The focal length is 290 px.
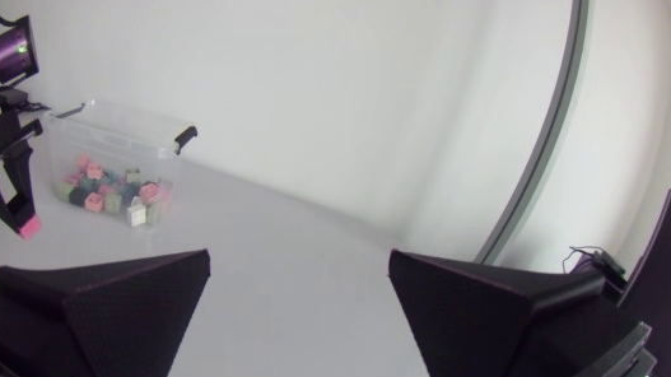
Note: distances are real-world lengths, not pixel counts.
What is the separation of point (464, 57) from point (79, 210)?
996 millimetres

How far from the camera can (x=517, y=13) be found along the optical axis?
647mm

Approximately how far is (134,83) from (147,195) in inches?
20.21

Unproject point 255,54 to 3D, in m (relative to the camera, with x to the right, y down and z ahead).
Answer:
(-0.204, -0.354, 0.682)

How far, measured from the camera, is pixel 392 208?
2.852ft

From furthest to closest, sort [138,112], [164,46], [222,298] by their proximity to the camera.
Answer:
[164,46] → [138,112] → [222,298]

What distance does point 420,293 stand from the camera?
82 millimetres

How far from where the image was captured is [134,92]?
2.262 feet

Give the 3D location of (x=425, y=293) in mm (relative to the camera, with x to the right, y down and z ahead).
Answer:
(27, 31, 79)

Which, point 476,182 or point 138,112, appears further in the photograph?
point 476,182

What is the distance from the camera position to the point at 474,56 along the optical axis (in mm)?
703

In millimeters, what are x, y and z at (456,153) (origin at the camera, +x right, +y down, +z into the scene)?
(364, -102, 812)

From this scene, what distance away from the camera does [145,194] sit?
0.410 metres

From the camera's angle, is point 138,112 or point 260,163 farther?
point 260,163

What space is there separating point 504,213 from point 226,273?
25.89 inches

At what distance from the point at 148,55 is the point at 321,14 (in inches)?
20.25

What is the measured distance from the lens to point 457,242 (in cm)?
93.1

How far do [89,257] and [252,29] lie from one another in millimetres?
650

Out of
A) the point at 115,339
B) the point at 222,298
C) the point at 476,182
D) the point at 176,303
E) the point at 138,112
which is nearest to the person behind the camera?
the point at 115,339

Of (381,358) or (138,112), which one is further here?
(138,112)

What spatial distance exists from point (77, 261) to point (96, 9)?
0.842 metres

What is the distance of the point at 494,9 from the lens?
2.120ft

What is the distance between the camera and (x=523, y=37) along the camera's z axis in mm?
676
